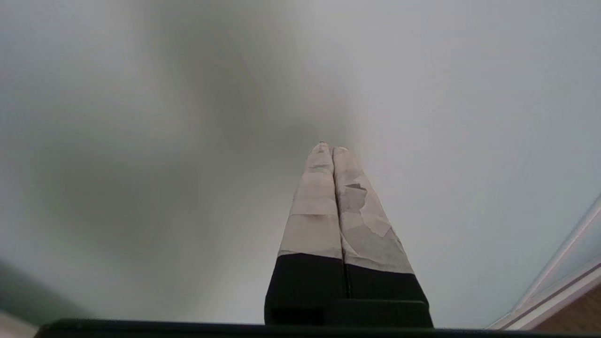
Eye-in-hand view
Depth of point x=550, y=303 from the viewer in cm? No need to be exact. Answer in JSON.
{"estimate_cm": 84}
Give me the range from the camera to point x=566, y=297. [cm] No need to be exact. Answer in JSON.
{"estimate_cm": 85}
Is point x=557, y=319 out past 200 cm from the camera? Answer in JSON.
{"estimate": false}
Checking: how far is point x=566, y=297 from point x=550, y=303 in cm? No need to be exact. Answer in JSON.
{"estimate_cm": 6}
